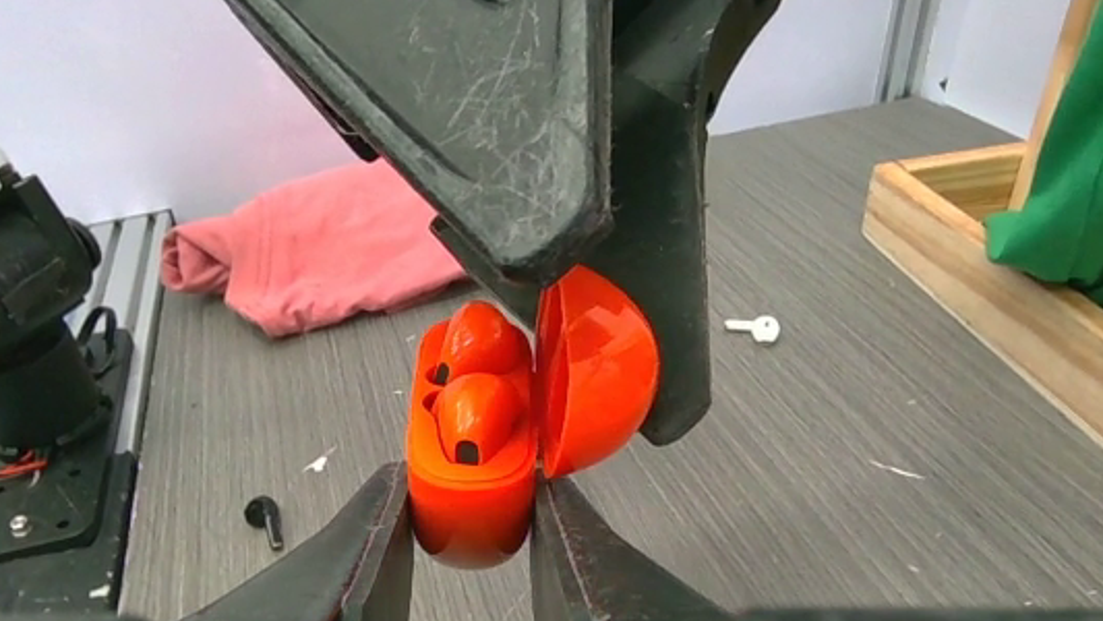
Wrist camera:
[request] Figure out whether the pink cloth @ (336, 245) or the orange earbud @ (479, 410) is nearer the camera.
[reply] The orange earbud.
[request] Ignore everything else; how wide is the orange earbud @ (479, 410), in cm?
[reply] Around 1.3 cm.
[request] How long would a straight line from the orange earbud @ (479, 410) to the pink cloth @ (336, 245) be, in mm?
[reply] Around 480 mm.
